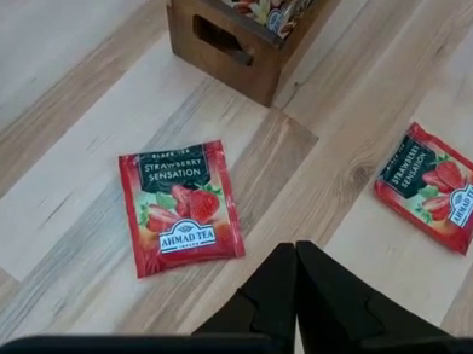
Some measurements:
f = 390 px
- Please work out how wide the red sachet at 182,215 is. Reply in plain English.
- The estimated width of the red sachet at 182,215 is 2.5 inches.
